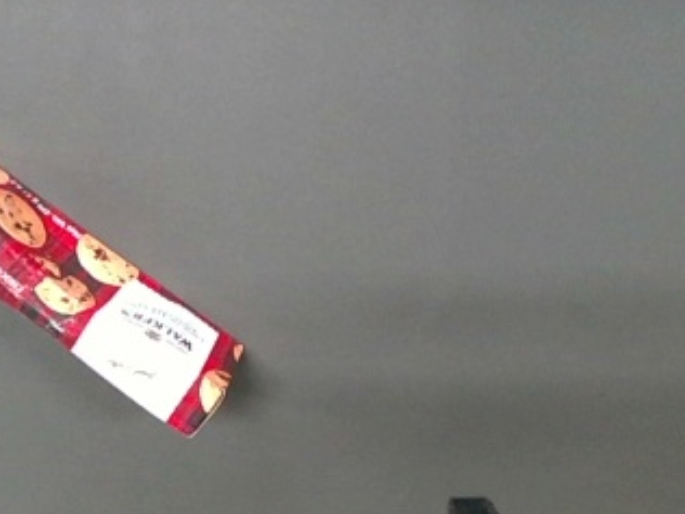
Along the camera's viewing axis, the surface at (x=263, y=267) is fifty-five centimetres out.
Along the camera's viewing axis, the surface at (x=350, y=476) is fifty-nine centimetres out.
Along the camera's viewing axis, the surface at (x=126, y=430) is fifty-seven centimetres out.
